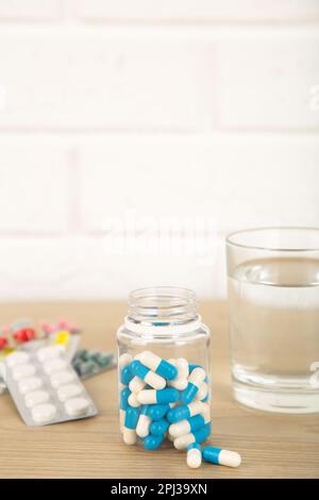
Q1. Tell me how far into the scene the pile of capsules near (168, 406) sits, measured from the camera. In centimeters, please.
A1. It's roughly 59.3 cm from the lens.

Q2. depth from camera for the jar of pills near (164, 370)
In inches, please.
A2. The depth is 23.1 in.

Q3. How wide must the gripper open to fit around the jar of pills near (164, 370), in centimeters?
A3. That'd be about 4.5 cm.

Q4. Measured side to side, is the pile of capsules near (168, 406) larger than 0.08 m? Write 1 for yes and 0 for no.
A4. 0

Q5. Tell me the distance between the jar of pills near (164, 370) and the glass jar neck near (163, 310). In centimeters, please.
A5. My estimate is 3.1 cm.

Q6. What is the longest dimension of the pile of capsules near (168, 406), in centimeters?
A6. It measures roughly 7.8 cm.

